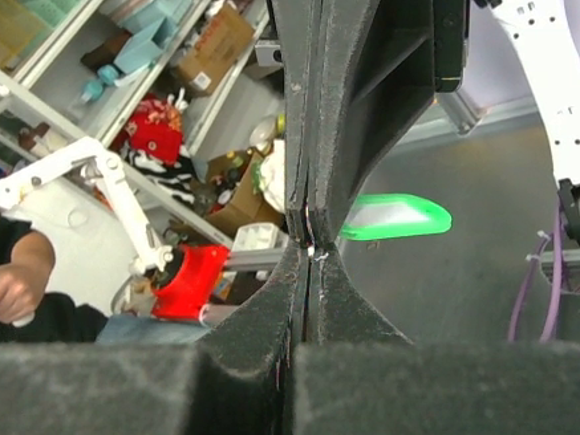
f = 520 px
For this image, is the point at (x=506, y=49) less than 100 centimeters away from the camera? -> Yes.
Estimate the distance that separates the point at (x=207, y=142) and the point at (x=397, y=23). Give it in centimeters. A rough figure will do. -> 251 centimeters.
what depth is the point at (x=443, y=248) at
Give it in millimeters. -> 725 millimeters.
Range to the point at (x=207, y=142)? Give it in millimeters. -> 2615 millimeters.
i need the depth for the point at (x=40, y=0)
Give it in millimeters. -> 1854 millimeters.
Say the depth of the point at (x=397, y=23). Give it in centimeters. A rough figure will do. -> 16 centimeters.
